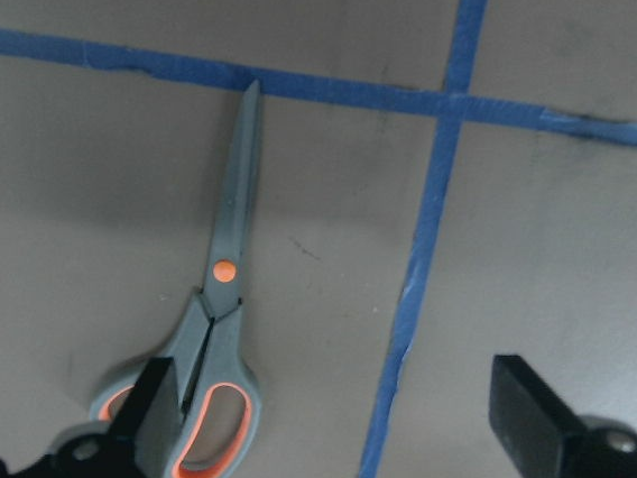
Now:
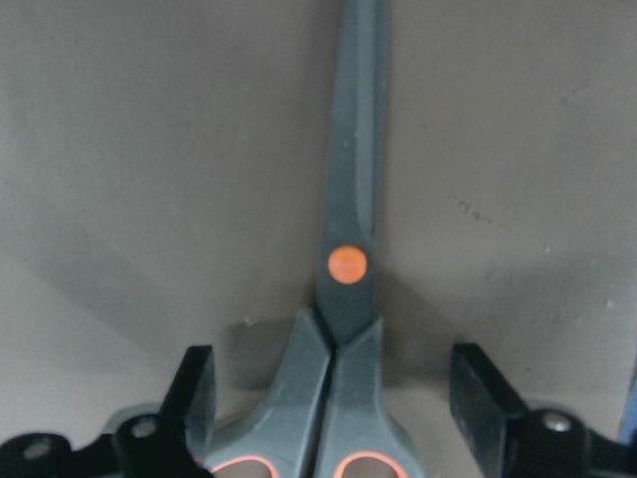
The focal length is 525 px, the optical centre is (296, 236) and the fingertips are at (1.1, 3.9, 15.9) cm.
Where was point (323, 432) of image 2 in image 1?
[201, 369]
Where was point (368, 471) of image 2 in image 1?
[227, 395]
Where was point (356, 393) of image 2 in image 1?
[223, 347]
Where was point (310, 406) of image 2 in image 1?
[194, 353]
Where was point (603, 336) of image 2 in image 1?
[371, 327]
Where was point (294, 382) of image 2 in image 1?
[186, 337]
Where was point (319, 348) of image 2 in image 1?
[203, 319]
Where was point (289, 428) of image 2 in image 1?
[181, 364]
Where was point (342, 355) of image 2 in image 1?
[216, 325]
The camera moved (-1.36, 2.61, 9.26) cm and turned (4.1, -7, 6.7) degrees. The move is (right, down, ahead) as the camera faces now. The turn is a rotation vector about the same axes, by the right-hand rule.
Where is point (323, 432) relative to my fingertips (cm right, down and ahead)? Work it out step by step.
Same point in image 1: (201, 369)
Lens distortion: small
Without the rotation = (201, 369) rotated by (-4.1, 7, -6.7) degrees = (283, 414)
Parallax in x = 283 - 323 = -40 px
Pixels from centre = 283 - 296 = -13 px
Depth = (focal length × move right - pixels from centre × move ahead) / parallax = (525 × (-1.36) - (-13) × 9.26) / (-40) = (-714 - (-120.38)) / (-40) = -593.62 / (-40) = 14.8 cm
Right of the camera = (x - centre x) × depth / focal length = (323 - 296) × 14.8 / 525 = 0.8 cm
Down from the camera = (y - centre y) × depth / focal length = (432 - 236) × 14.8 / 525 = 5.5 cm
From the fingertips = (right, down, depth) - fingertips = (0.8, 5.5, 14.8) - (1.1, 3.9, 15.9) = (-0.3, 1.6, -1.1) cm
Between the fingers? maybe
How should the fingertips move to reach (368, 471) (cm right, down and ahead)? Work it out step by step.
Same point in image 1: (227, 395)
Lens distortion: small
Without the rotation = (227, 395) rotated by (-4.1, 7, -6.7) degrees = (312, 439)
Parallax in x = 312 - 368 = -56 px
Pixels from centre = 312 - 296 = 16 px
Depth = (focal length × move right - pixels from centre × move ahead) / parallax = (525 × (-1.36) - 16 × 9.26) / (-56) = (-714 - 148.16) / (-56) = -862.16 / (-56) = 15.4 cm
Right of the camera = (x - centre x) × depth / focal length = (368 - 296) × 15.4 / 525 = 2.1 cm
Down from the camera = (y - centre y) × depth / focal length = (471 - 236) × 15.4 / 525 = 6.9 cm
From the fingertips = (right, down, depth) - fingertips = (2.1, 6.9, 15.4) - (1.1, 3.9, 15.9) = (1.0, 3.0, -0.5) cm
Between the fingers? no
